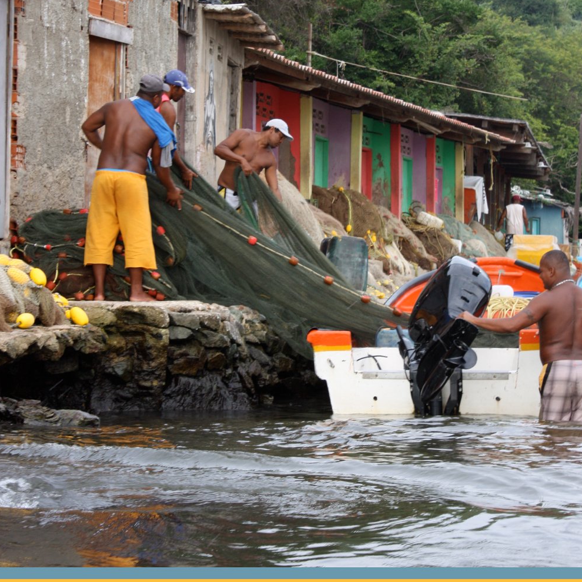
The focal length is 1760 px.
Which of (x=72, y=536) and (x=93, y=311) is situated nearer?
(x=72, y=536)

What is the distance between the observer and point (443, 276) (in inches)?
532

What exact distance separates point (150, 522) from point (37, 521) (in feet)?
1.61

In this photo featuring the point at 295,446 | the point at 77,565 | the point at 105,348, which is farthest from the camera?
the point at 105,348

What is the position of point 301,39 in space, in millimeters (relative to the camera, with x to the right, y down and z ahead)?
(306, -7097, 49574)

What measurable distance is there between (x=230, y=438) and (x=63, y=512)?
4372 mm

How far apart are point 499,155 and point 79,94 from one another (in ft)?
138

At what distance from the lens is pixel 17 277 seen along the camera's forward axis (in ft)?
42.6

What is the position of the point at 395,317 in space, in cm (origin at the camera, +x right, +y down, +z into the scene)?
(94, 23, 1569)

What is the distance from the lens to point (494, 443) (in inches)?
461

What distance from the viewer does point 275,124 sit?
18.0 meters

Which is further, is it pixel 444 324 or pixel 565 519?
pixel 444 324

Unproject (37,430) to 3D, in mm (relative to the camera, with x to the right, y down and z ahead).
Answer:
(-1674, 919, 11642)

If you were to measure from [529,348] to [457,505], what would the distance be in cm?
562

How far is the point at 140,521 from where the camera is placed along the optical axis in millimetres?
7486

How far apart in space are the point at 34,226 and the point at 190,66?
24.7ft

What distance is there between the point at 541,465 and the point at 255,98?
22.9 meters

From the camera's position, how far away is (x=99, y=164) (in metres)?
14.9

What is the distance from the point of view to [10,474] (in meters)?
8.97

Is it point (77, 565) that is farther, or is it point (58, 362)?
point (58, 362)

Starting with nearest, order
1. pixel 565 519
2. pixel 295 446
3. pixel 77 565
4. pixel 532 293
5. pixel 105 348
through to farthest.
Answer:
pixel 77 565 → pixel 565 519 → pixel 295 446 → pixel 105 348 → pixel 532 293

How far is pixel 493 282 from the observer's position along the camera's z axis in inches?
805

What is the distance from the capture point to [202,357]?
14840 millimetres
